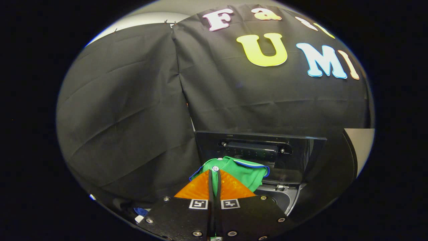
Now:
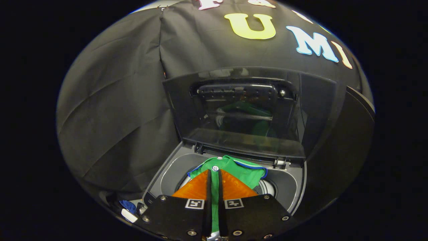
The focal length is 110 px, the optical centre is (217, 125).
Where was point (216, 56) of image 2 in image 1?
[234, 88]
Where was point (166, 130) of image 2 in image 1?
[190, 154]
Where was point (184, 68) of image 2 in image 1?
[205, 100]
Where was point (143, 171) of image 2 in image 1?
[166, 188]
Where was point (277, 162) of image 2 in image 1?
[278, 186]
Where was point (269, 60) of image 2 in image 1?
[282, 90]
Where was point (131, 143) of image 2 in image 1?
[158, 164]
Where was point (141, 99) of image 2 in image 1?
[167, 127]
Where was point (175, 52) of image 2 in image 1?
[195, 83]
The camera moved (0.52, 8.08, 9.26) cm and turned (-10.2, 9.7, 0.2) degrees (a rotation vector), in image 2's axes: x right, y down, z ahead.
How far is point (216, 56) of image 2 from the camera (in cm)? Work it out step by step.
In image 1: (234, 88)
Lens distortion: too large to triangulate
Estimated depth ≈ 54.3 cm
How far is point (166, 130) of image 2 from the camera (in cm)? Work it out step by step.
In image 1: (190, 154)
Lens distortion: too large to triangulate
Estimated depth ≈ 69.0 cm
